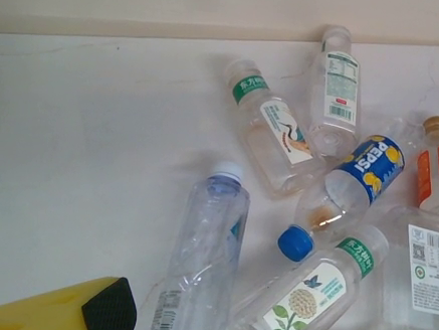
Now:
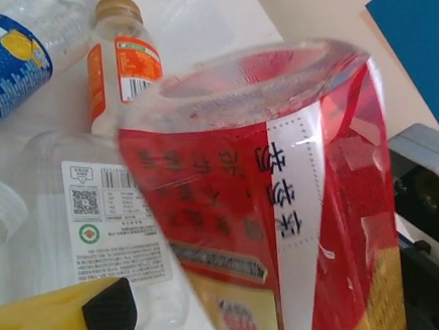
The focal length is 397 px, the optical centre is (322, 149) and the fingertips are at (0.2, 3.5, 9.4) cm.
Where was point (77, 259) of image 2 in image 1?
[413, 285]
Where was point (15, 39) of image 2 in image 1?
[391, 151]
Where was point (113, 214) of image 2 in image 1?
[432, 263]
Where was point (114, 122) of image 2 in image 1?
[435, 203]
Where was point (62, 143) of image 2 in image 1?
[408, 213]
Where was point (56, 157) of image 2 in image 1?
[405, 221]
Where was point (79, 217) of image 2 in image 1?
[415, 261]
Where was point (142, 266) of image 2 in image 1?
out of view
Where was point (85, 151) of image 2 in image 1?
[419, 220]
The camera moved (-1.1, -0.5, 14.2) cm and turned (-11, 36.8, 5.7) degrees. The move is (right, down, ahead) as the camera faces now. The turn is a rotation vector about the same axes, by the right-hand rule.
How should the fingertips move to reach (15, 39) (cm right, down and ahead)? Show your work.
Same point in image 1: (391, 151)
Lens distortion: small
Corrected for the turn = (391, 151) rotated by (11, -36.8, -5.7) degrees = (114, 74)
Disparity in x = 114 - 15 = 99 px
Pixels from centre = 114 - 322 = -208 px
Depth = (focal length * move right - pixels from centre * move ahead) / disparity = (397 * (-1.1) - (-208) * 14.2) / 99 = (-436.7 - (-2953.6)) / 99 = 2516.9 / 99 = 25.4 cm
Right of the camera ≈ -19.9 cm
Down from the camera ≈ -7.1 cm
Offset = (right, down, depth) - fingertips = (-19.9, -7.1, 25.4) - (0.2, 3.5, 9.4) = (-20.1, -10.6, 16.0) cm
Between the fingers? no
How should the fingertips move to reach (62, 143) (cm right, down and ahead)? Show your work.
Same point in image 1: (408, 213)
Lens distortion: small
Corrected for the turn = (408, 213) rotated by (11, -36.8, -5.7) degrees = (143, 140)
Disparity in x = 143 - 62 = 81 px
Pixels from centre = 143 - 322 = -179 px
Depth = (focal length * move right - pixels from centre * move ahead) / disparity = (397 * (-1.1) - (-179) * 14.2) / 81 = (-436.7 - (-2541.8)) / 81 = 2105.1 / 81 = 26.0 cm
Right of the camera ≈ -17.3 cm
Down from the camera ≈ -0.4 cm
Offset = (right, down, depth) - fingertips = (-17.3, -0.4, 26.0) - (0.2, 3.5, 9.4) = (-17.5, -3.9, 16.6) cm
Between the fingers? no
